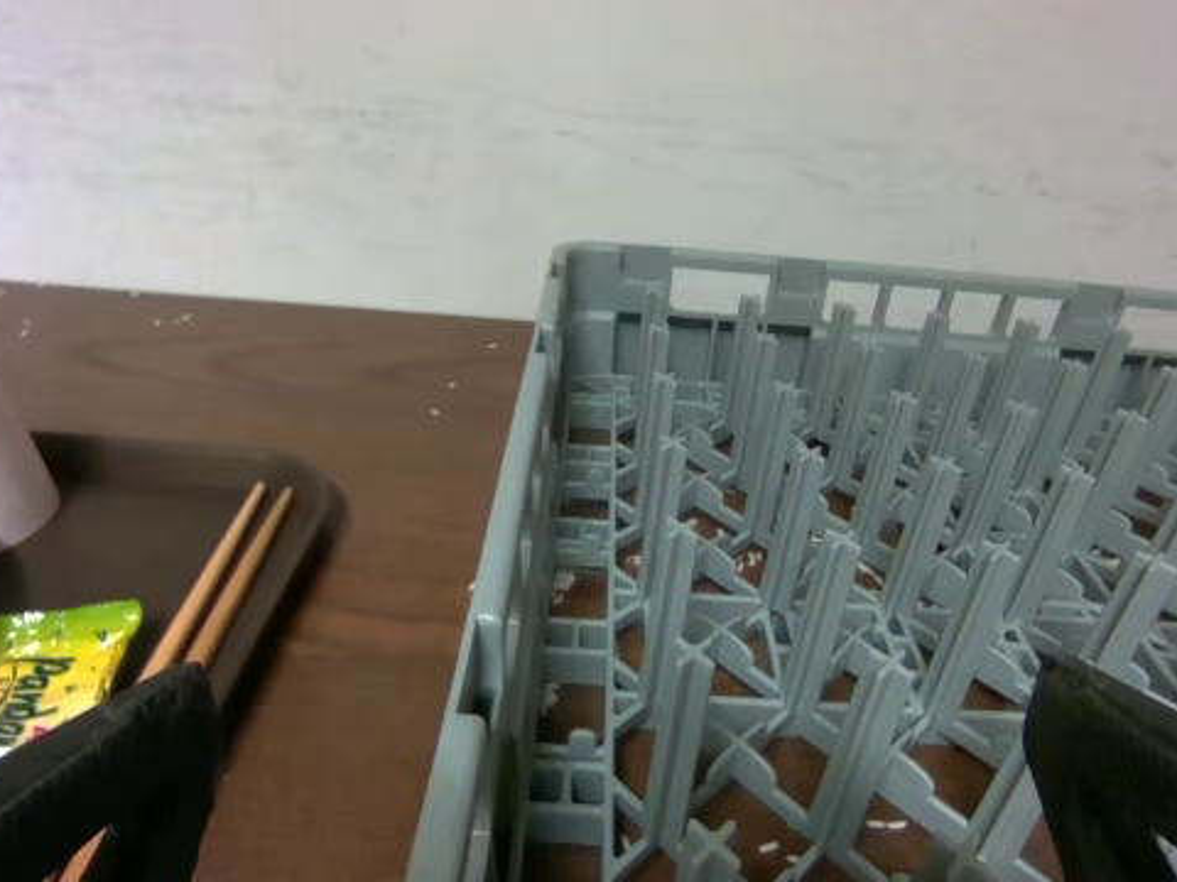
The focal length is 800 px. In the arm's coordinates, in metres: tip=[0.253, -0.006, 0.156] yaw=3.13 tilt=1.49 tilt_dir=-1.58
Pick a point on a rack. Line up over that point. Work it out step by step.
Rack: at (923, 540)
Spot straight below the gripper: below the picture
Error right in the picture ≈ 0.131 m
Error up in the picture ≈ 0.205 m
Picture right, in the arm's axes = (cos(yaw), sin(yaw)) = (cos(3.13), sin(3.13)) = (-1.000, 0.012)
Picture up, in the arm's axes = (-sin(yaw), cos(yaw)) = (-0.012, -1.000)
Move = error right * picture right + error up * picture up = 0.131 * (-1.000, 0.012) + 0.205 * (-0.012, -1.000) = (-0.133, -0.203) m
Goal = tip + move = (0.253, -0.006) + (-0.133, -0.203) = (0.120, -0.209) m
Length of the move = sqrt((-0.133)^2 + (-0.203)^2) = 0.243 m
Lined up to begin with (within 0.02 m)? 0.243 >= 0.02, so no
